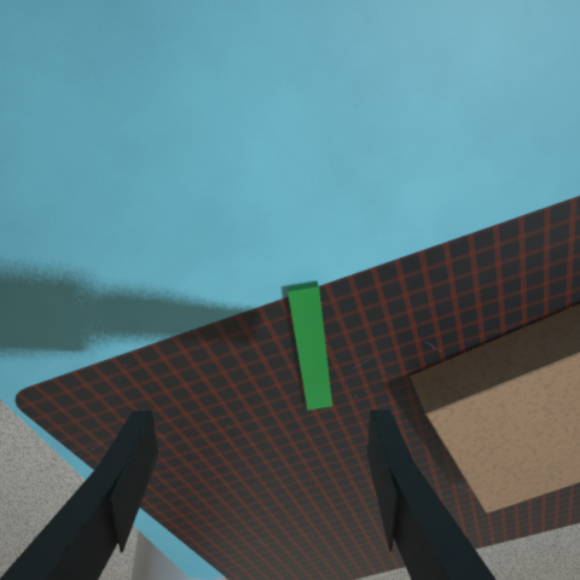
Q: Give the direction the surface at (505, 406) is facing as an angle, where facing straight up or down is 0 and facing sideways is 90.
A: 0 degrees.
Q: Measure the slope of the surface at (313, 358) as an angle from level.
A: 0 degrees.
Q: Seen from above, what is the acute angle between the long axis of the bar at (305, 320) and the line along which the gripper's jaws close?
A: 83 degrees.
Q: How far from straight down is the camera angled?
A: 38 degrees.
